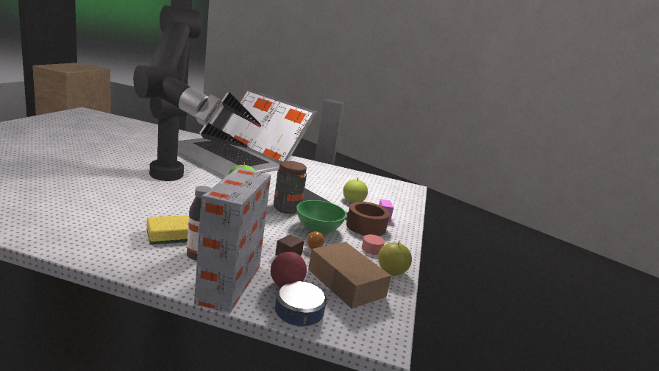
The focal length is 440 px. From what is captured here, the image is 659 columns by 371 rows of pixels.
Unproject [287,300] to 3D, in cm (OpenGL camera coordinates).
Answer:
(-6.8, -18.8, -72.3)

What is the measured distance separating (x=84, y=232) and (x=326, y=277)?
49.1 centimetres

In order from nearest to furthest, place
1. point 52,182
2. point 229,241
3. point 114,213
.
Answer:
point 229,241
point 114,213
point 52,182

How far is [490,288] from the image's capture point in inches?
99.05

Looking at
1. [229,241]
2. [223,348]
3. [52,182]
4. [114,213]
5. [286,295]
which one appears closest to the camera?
[229,241]

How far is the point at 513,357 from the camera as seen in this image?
6.482 ft

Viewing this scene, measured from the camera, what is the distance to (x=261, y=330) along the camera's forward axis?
710mm

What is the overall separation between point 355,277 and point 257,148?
824 millimetres

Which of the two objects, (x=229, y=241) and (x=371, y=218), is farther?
(x=371, y=218)

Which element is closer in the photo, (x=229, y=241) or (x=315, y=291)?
(x=229, y=241)

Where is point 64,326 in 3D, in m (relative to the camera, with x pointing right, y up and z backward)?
(-1.025, -0.544, -1.707)

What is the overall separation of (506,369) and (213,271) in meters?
1.649

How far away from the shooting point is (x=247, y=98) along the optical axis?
1.635 metres

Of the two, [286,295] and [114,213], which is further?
[114,213]

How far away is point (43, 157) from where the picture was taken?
1.201 meters

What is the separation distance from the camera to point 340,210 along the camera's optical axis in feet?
3.574

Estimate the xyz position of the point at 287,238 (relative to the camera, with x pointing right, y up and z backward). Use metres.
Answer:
(-0.089, -0.110, -0.925)

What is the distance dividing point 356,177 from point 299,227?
0.475 metres

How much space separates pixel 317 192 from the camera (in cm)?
129.4

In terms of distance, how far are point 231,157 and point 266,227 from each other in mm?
463

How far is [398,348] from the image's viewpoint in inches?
27.97

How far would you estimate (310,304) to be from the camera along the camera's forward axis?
72.4 cm

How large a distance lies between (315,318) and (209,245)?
209 millimetres
